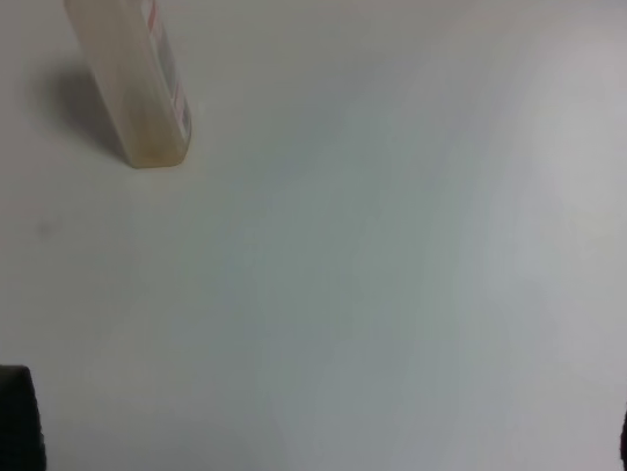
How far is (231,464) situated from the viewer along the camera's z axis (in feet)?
1.24

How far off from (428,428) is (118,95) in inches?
11.17

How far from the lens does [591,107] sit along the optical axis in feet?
1.77

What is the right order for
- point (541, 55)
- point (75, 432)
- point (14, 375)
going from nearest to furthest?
point (14, 375), point (75, 432), point (541, 55)

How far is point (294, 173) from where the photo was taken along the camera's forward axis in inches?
20.12

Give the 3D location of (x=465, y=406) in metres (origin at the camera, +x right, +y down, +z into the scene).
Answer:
(0.085, 0.096, 0.391)

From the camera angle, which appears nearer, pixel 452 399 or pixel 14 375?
pixel 14 375

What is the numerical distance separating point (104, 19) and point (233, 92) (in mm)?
169

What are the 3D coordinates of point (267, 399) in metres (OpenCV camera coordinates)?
(-0.027, 0.094, 0.399)

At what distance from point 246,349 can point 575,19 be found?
1.357 ft

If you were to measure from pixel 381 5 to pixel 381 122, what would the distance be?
0.15m

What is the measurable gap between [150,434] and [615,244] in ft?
1.03

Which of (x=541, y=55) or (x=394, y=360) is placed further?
(x=541, y=55)

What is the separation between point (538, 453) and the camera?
37.3 cm

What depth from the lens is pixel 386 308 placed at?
17.13 inches

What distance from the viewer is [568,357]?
407 millimetres

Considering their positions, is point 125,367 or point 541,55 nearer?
point 125,367

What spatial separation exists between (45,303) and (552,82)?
0.41 m

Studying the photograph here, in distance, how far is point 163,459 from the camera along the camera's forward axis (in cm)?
38.0

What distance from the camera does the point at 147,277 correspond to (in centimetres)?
45.8

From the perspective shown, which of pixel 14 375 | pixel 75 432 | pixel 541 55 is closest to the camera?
pixel 14 375

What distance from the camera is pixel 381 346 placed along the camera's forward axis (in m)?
0.42

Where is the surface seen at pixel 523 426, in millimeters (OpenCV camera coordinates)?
(115, 105, 383)
